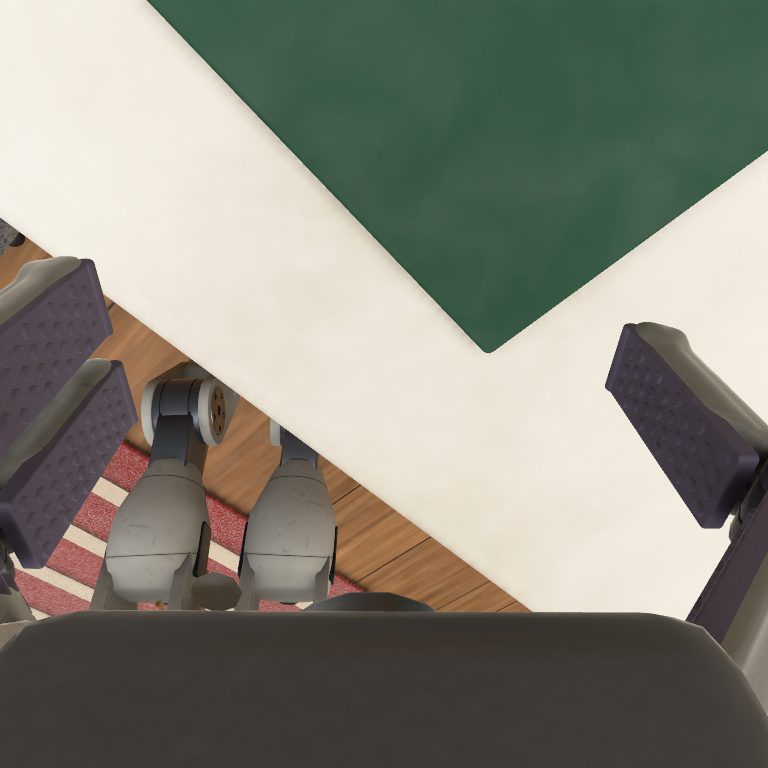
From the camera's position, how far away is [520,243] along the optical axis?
0.758ft

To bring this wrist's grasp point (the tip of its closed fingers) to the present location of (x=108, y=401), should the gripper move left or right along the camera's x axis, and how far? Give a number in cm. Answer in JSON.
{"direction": "left", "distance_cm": 6.1}

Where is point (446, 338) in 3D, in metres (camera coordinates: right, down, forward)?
(0.031, -0.022, 0.265)

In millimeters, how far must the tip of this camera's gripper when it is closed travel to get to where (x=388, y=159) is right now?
110

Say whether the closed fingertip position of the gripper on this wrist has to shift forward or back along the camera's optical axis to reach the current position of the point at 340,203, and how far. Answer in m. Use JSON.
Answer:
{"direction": "forward", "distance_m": 0.094}

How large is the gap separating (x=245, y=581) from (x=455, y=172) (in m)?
0.50

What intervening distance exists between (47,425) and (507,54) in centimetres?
18.6

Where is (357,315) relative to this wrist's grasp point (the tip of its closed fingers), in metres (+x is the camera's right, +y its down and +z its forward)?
(-0.009, -0.024, 0.124)

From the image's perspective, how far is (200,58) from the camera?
0.642ft

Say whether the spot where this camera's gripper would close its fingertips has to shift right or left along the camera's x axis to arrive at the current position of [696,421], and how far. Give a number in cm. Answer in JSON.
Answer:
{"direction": "right", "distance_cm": 6.1}

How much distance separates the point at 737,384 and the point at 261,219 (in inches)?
10.08

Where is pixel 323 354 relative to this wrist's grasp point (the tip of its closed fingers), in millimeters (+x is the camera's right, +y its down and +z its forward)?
(-26, -6, 135)

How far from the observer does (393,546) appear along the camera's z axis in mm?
1514

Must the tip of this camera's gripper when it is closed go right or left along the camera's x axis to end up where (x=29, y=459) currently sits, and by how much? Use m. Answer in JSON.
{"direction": "left", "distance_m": 0.064}

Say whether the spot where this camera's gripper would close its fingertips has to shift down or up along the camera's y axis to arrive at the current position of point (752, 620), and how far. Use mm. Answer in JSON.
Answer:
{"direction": "down", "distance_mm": 37}

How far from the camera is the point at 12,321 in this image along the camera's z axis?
94mm

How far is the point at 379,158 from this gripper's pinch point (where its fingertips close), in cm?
11.0

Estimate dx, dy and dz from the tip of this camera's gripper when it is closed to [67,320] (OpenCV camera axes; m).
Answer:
(-0.060, -0.004, -0.023)

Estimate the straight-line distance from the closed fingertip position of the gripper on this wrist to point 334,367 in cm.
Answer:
14.2

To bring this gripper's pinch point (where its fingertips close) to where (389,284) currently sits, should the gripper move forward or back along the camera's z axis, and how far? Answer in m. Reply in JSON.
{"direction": "forward", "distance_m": 0.116}
